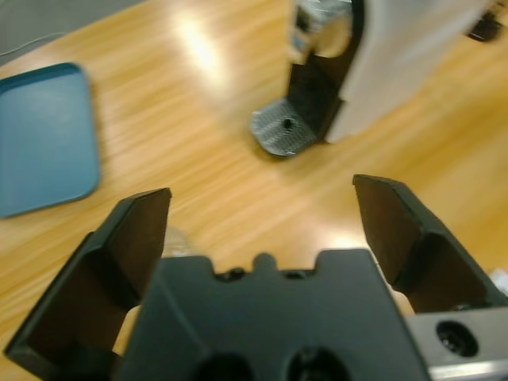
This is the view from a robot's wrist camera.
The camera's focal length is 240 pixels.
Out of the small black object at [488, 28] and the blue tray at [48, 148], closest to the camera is the blue tray.
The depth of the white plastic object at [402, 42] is 0.218 meters.
